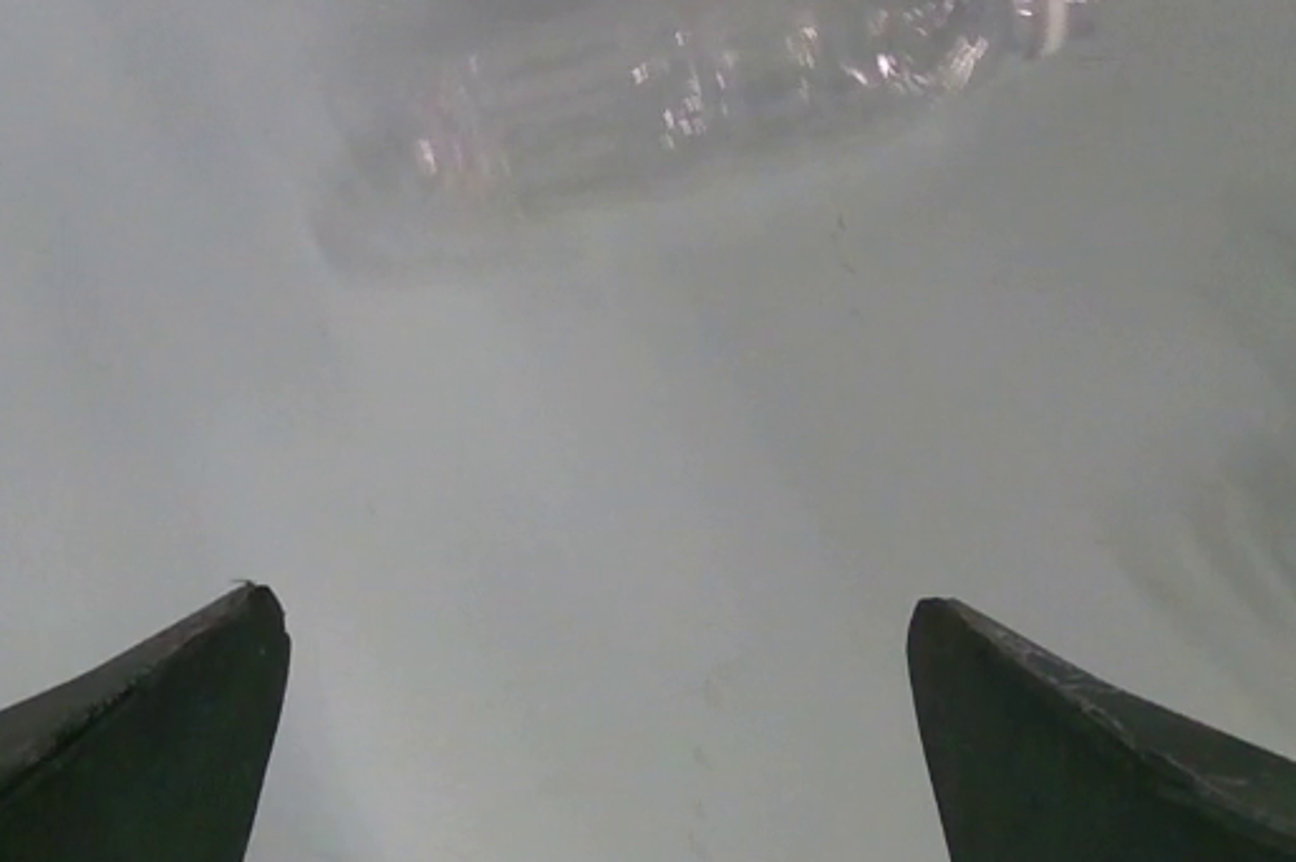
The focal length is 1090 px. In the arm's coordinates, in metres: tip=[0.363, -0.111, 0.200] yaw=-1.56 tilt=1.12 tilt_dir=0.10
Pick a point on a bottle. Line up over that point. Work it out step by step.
Bottle: pixel (757, 54)
Spot straight below the gripper: (704, 685)
Error right in the image: about 0.024 m
Error up in the image: about 0.212 m
Image right, in the arm's axes = (cos(yaw), sin(yaw)) = (cos(-1.56), sin(-1.56)) = (0.011, -1.000)
Image up, in the arm's axes = (-sin(yaw), cos(yaw)) = (1.000, 0.011)
Move = error right * image right + error up * image up = 0.024 * (0.011, -1.000) + 0.212 * (1.000, 0.011) = (0.212, -0.022) m
Goal = tip + move = (0.363, -0.111) + (0.212, -0.022) = (0.575, -0.133) m
Length of the move = sqrt(0.212^2 + (-0.022)^2) = 0.213 m
Already lined up (within 0.02 m)? 0.213 >= 0.02, so no
